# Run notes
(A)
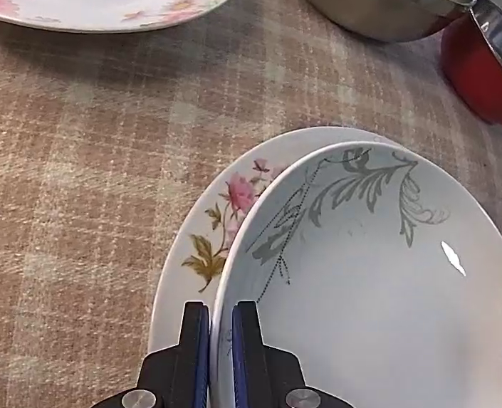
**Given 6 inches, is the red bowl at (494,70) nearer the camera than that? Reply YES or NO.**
NO

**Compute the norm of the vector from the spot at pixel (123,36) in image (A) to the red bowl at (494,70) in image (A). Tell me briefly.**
I'd say 9.6 inches.

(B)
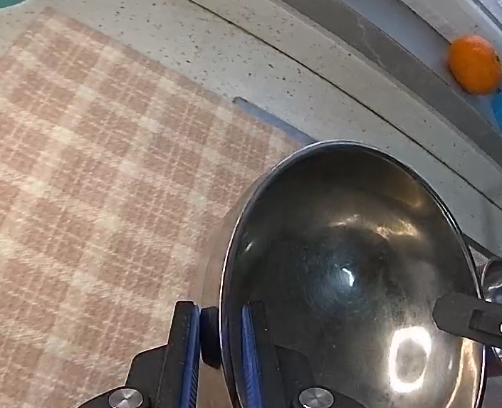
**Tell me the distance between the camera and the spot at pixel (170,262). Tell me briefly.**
About 10.1 inches from the camera.

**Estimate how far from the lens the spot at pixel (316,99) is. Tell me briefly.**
I'd say 17.7 inches.

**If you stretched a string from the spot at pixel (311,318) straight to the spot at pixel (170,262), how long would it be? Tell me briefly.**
Estimated: 4.4 inches.

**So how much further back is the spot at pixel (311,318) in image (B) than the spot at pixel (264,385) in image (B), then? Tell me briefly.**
3.5 inches, approximately.

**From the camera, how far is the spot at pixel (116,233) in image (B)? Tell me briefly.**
Estimated at 9.6 inches.

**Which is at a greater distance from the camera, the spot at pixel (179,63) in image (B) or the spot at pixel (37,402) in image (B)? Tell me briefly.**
Probably the spot at pixel (179,63) in image (B).

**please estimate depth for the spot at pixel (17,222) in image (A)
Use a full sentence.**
The camera is 5.9 inches from the spot at pixel (17,222) in image (A).

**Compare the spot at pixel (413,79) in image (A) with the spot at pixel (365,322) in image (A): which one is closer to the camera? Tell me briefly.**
Pretty sure it's the spot at pixel (365,322) in image (A).

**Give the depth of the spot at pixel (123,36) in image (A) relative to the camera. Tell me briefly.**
Close to 7.8 inches.

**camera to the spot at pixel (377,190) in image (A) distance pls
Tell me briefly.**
I'd estimate 7.5 inches.

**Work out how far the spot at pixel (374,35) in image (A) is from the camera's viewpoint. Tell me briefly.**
Roughly 10.1 inches.

